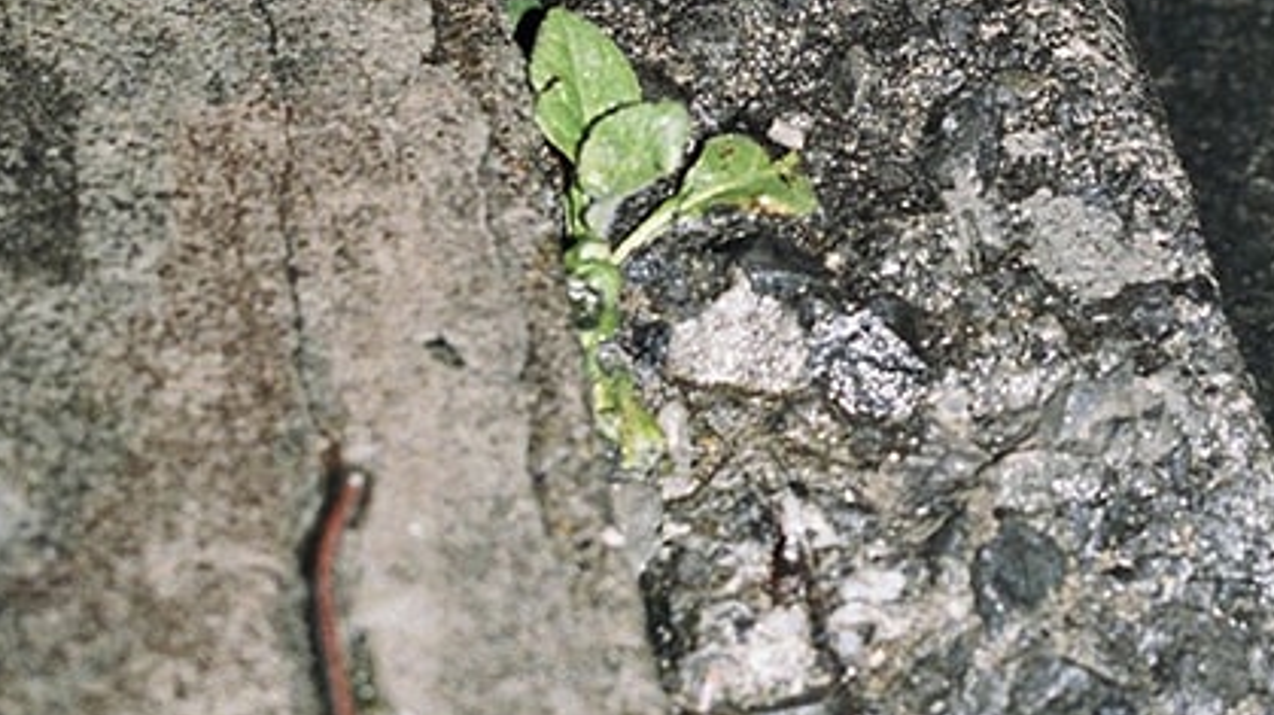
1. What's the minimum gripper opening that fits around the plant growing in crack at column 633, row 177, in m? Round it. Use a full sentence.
Edge to edge, the plant growing in crack at column 633, row 177 spans 0.04m.
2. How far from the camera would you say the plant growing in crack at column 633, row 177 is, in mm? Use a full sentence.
From the lens, the plant growing in crack at column 633, row 177 is about 966mm away.
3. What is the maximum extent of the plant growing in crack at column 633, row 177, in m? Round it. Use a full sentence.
The real-world length of the plant growing in crack at column 633, row 177 comes to approximately 0.07m.
